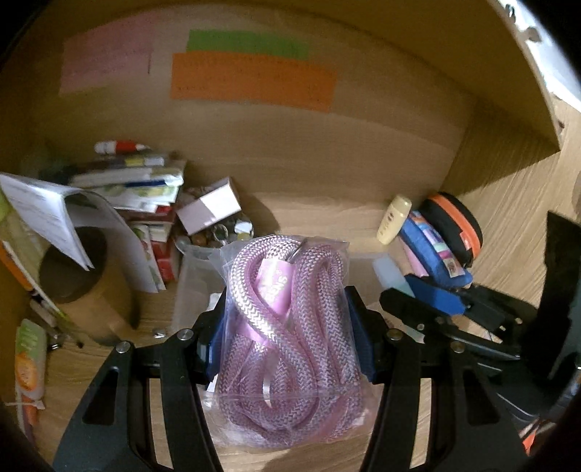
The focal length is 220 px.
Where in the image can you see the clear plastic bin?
[193,287]

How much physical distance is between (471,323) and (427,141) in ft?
1.149

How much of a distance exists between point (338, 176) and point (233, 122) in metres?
0.182

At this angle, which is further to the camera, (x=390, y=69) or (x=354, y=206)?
(x=354, y=206)

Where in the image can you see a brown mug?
(84, 291)

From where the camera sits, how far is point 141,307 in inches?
8.90

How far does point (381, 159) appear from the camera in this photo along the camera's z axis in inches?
13.35

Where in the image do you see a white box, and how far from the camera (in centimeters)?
[211, 211], 24.2 centimeters

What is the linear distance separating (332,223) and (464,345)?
0.354 m

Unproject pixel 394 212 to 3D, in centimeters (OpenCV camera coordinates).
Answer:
(18.7, -4.2, 37.3)

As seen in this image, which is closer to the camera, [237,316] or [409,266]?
[237,316]

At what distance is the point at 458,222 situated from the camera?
0.320 meters

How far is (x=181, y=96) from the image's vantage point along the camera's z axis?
8.02 inches

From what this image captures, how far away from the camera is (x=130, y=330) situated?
146mm

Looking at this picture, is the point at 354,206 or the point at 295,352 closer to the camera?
the point at 295,352

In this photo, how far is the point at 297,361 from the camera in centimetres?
9.2

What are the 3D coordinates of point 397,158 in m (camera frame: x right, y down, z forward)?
(0.187, -0.135, 0.344)

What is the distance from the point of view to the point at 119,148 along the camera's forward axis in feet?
0.663

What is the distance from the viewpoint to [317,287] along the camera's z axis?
0.108 metres

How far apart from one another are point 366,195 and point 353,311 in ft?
1.072
